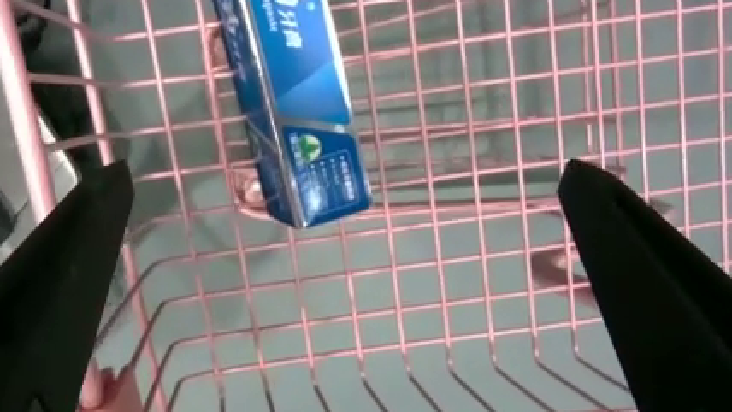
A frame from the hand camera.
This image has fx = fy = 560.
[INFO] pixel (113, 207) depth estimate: 0.115m
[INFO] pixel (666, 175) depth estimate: 0.935m
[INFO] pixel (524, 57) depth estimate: 0.895m
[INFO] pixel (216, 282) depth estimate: 0.873m
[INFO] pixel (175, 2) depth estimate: 0.809m
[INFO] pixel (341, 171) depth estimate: 0.253m
